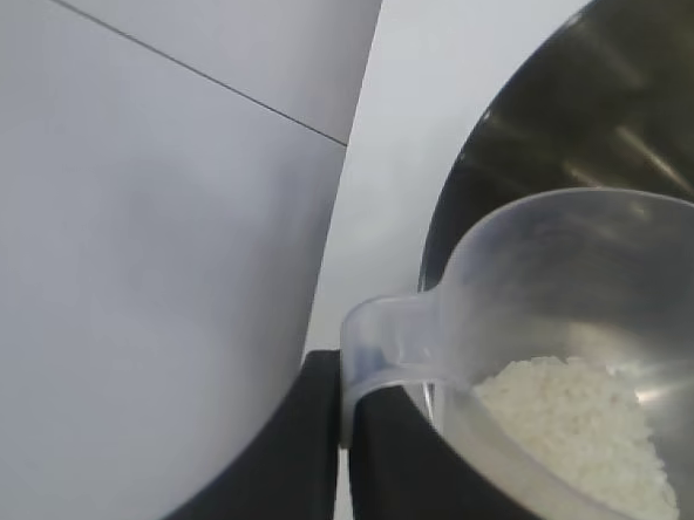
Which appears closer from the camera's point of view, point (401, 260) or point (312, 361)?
point (312, 361)

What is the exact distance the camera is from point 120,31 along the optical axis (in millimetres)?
405

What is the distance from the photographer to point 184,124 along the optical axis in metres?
0.44

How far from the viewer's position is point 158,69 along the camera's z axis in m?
0.42

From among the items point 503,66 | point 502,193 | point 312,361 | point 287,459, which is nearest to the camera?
point 287,459

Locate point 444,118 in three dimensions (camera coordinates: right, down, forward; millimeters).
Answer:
(61, -88, 378)

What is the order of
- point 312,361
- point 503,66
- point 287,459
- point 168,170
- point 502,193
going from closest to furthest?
point 287,459 → point 312,361 → point 502,193 → point 503,66 → point 168,170

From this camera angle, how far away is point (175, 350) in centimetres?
43.9

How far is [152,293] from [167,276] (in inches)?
0.60

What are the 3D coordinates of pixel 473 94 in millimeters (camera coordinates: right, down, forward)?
(76, -101, 366)

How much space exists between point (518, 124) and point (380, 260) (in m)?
0.17

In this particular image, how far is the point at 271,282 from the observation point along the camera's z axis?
493 mm

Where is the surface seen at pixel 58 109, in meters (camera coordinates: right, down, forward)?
(-0.179, -0.093, 0.377)

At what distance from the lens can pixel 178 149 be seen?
1.425ft

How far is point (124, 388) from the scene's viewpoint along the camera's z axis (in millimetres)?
415

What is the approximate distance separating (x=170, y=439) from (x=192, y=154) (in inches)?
8.14

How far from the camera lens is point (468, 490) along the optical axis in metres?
0.07

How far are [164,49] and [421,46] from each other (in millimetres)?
179

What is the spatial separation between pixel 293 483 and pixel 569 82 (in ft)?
0.68

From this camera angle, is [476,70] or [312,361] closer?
[312,361]

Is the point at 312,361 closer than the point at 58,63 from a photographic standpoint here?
Yes

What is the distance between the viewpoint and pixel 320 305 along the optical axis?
1.431 feet

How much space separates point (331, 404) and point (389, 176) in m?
0.32
